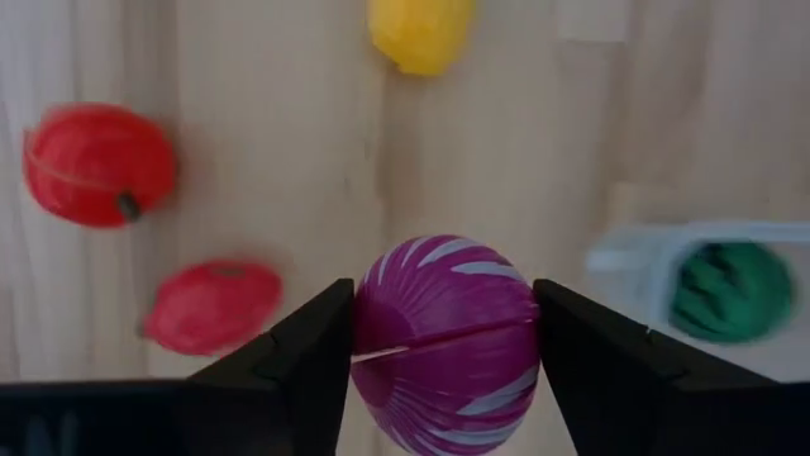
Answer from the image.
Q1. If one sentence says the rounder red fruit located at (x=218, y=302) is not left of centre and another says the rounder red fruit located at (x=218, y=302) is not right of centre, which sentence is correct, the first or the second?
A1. the second

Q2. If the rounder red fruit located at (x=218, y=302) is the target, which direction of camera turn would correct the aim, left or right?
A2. left

